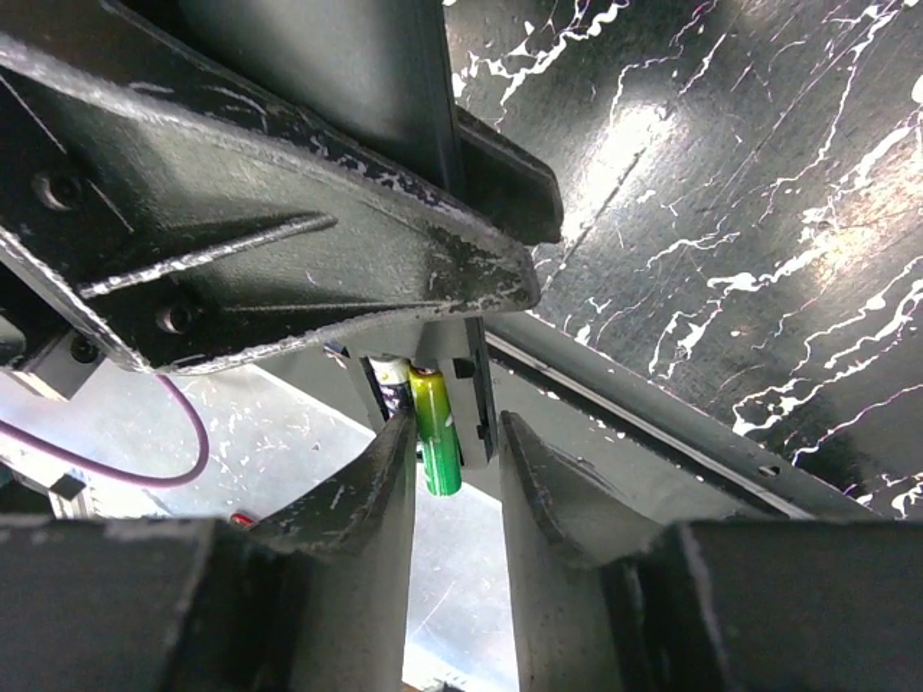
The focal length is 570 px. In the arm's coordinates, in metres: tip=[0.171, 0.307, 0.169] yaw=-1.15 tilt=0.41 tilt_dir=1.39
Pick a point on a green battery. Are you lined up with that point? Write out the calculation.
Green battery: at (427, 382)
Spot straight below the gripper: (460, 425)
Error right in the image ~ -0.007 m
Error up in the image ~ 0.017 m
Image right, in the arm's axes = (cos(yaw), sin(yaw)) = (cos(-1.15), sin(-1.15)) = (0.408, -0.913)
Image up, in the arm's axes = (-sin(yaw), cos(yaw)) = (0.913, 0.408)
Move = error right * image right + error up * image up = -0.007 * (0.408, -0.913) + 0.017 * (0.913, 0.408) = (0.013, 0.013) m
Goal = tip + move = (0.171, 0.307) + (0.013, 0.013) = (0.184, 0.320) m
Length of the move = sqrt(0.013**2 + 0.013**2) = 0.018 m
Lined up (within 0.02 m)? 0.018 < 0.02, so yes
